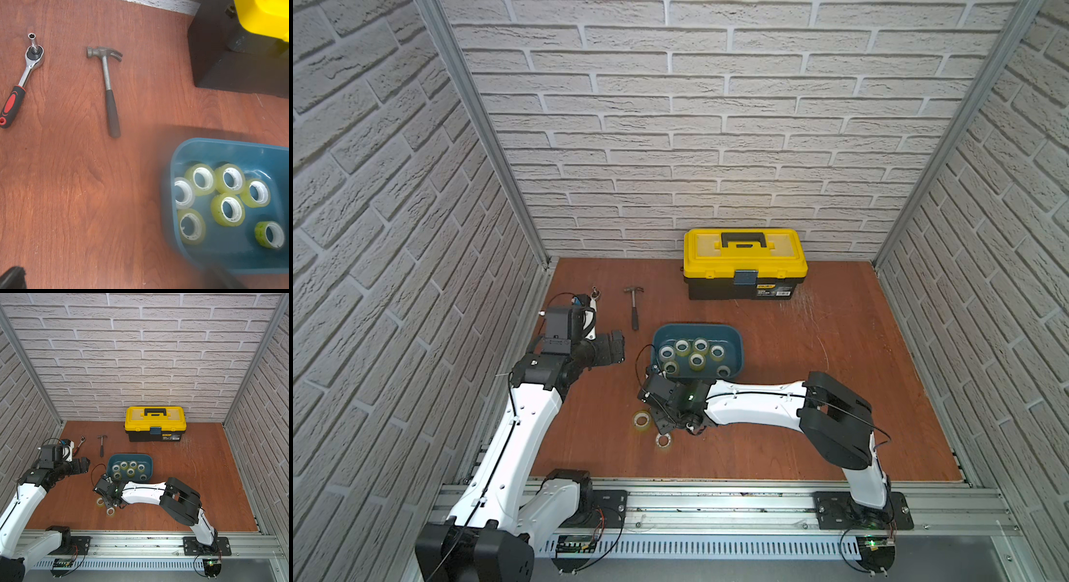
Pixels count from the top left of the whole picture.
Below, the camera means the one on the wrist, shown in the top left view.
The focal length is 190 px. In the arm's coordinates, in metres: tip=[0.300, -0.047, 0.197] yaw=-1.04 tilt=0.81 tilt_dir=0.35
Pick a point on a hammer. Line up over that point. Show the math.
Hammer: pixel (109, 91)
Spot straight below the gripper: (92, 244)
Offset right in the image ≈ 0.018 m
Offset up in the image ≈ 0.234 m
Image right, in the arm's axes = (cos(yaw), sin(yaw)) = (cos(-1.04), sin(-1.04)) = (0.506, -0.862)
Image up, in the arm's axes = (-sin(yaw), cos(yaw)) = (0.862, 0.506)
Move = offset right · image right + offset up · image up = 0.018 · (0.506, -0.862) + 0.234 · (0.862, 0.506) = (0.211, 0.103) m
New position = tip + move = (0.300, -0.047) + (0.211, 0.103) = (0.511, 0.056) m
Distance to move = √(0.211² + 0.103²) = 0.235 m
Lined up before the move (within 0.02 m)? 0.235 ≥ 0.02, so no
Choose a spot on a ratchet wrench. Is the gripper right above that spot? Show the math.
Ratchet wrench: pixel (22, 82)
Spot straight below the gripper: (92, 244)
Offset right in the image ≈ -0.124 m
Offset up in the image ≈ 0.232 m
Image right, in the arm's axes = (cos(yaw), sin(yaw)) = (cos(-1.04), sin(-1.04)) = (0.506, -0.862)
Image up, in the arm's axes = (-sin(yaw), cos(yaw)) = (0.862, 0.506)
Move = offset right · image right + offset up · image up = -0.124 · (0.506, -0.862) + 0.232 · (0.862, 0.506) = (0.137, 0.224) m
New position = tip + move = (0.300, -0.047) + (0.137, 0.224) = (0.437, 0.177) m
Distance to move = √(0.137² + 0.224²) = 0.263 m
Lined up (within 0.02 m)? 0.263 ≥ 0.02, so no
